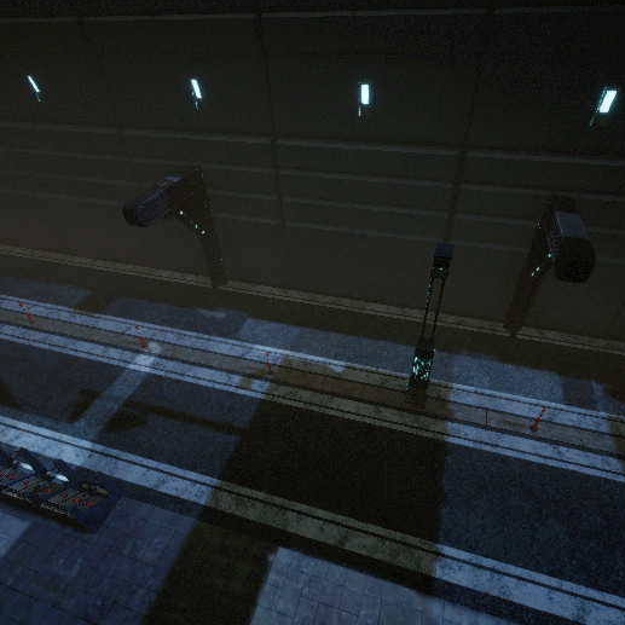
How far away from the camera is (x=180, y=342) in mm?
14478

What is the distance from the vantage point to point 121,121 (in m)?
14.7

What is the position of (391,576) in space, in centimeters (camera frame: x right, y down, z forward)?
(172, 576, 803)

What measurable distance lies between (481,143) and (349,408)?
28.3ft

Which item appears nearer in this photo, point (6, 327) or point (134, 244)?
point (6, 327)

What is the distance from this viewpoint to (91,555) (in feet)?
29.0

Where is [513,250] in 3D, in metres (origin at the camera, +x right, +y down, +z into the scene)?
(6.56, -1.97, 12.49)

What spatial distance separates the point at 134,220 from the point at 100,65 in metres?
5.94

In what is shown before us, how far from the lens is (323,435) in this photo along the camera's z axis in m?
10.9

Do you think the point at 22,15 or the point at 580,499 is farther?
the point at 22,15

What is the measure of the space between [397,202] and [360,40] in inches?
175

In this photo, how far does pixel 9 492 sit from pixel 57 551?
6.24 feet

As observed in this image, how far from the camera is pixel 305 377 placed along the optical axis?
500 inches

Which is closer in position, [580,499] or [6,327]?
[580,499]

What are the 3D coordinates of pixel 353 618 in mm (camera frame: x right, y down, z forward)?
(843, 6258, 7502)

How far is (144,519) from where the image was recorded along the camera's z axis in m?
9.40

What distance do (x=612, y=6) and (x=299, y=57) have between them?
297 inches

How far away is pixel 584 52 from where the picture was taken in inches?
364

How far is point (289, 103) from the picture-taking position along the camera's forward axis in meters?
12.3

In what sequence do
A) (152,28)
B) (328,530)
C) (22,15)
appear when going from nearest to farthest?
(328,530)
(152,28)
(22,15)

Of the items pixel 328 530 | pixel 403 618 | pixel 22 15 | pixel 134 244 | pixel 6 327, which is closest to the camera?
pixel 403 618

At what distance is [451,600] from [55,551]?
29.5 ft

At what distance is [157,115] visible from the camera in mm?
14050
